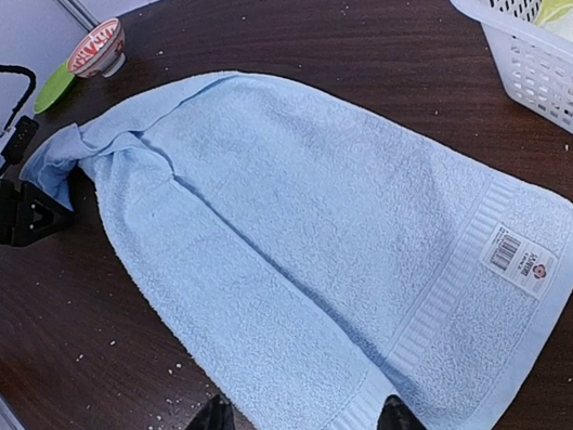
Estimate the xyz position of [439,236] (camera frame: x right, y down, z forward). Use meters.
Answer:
(0.100, 0.014, 0.226)

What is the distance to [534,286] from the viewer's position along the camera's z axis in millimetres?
187

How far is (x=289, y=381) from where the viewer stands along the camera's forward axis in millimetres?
225

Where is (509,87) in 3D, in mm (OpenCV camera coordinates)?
(164, -95, 225)

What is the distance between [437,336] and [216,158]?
23.7 cm

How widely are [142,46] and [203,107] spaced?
26.4 centimetres

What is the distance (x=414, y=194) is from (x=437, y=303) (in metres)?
0.078

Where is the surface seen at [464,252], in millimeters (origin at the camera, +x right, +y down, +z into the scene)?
(113, 24, 215)

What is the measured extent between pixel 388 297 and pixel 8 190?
36.9 centimetres

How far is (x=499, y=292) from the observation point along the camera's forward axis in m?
0.196

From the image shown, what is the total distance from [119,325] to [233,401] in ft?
0.446

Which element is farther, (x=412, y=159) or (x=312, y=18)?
(x=312, y=18)

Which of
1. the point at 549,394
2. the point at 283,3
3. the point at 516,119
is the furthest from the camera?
the point at 283,3

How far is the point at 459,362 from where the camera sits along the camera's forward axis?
0.620 feet

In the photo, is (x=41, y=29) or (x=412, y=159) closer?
(x=412, y=159)

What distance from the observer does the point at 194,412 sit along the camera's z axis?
0.789 feet

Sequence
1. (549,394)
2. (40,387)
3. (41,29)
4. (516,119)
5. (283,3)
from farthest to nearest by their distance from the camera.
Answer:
(41,29), (283,3), (40,387), (516,119), (549,394)

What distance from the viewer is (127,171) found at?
36.8 cm

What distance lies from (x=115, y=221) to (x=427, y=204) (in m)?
0.285

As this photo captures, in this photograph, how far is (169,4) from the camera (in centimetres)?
56.2

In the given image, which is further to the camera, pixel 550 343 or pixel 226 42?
pixel 226 42

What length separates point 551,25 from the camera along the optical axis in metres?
0.183

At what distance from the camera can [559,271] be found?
0.601 feet
